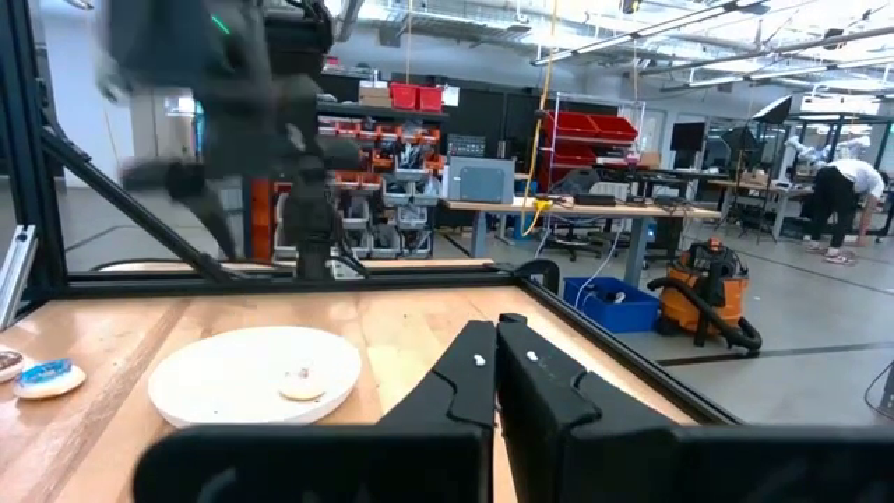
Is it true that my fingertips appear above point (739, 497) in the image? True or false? true
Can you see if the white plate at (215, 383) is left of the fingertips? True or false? true
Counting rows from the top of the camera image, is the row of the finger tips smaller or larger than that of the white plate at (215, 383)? smaller
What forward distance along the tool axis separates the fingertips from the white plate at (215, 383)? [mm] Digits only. 274
